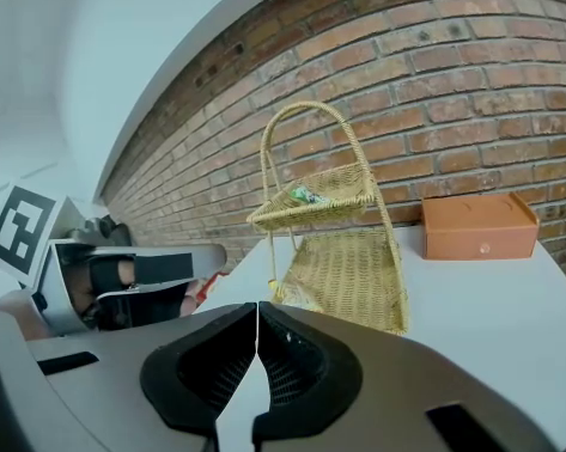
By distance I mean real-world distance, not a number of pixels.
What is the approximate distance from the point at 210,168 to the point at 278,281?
0.540 meters

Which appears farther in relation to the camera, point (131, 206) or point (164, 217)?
point (131, 206)

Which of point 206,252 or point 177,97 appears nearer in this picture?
point 206,252

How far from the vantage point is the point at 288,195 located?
0.311 m

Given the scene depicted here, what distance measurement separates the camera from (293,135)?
1.544 ft

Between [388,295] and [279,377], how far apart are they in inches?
10.50

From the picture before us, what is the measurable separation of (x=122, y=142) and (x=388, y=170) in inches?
47.93

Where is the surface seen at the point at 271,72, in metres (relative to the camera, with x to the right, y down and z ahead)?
(-0.020, -0.418, 0.396)

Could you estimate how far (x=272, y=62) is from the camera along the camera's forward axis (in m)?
0.381

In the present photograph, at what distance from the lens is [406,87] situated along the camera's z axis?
1.010ft

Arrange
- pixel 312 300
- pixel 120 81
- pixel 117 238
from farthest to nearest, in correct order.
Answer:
pixel 117 238 > pixel 120 81 > pixel 312 300

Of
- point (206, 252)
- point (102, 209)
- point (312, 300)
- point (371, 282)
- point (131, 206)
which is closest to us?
point (206, 252)

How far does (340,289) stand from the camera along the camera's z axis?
0.338 meters

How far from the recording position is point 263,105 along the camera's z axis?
0.455m

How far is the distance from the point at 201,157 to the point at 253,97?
1.058ft

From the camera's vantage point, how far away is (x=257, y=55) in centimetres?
37.8

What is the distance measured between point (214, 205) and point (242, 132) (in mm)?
347

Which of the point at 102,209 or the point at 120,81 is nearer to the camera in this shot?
the point at 120,81

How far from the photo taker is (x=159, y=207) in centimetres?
97.7

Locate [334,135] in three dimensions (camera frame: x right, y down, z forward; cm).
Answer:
(13.7, -22.9, 43.1)

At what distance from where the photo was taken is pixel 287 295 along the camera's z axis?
0.281m

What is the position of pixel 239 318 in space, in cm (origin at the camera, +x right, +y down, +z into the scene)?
(-2.1, 4.9, 8.7)

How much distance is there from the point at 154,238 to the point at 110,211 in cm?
118.7
